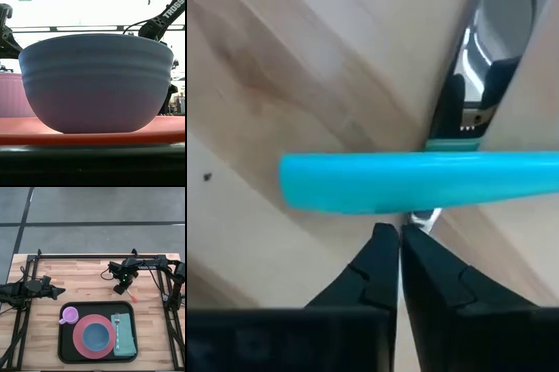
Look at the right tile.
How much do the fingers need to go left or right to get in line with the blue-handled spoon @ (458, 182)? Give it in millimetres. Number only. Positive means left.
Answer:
-14
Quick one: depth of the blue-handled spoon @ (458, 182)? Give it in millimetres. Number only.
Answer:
98
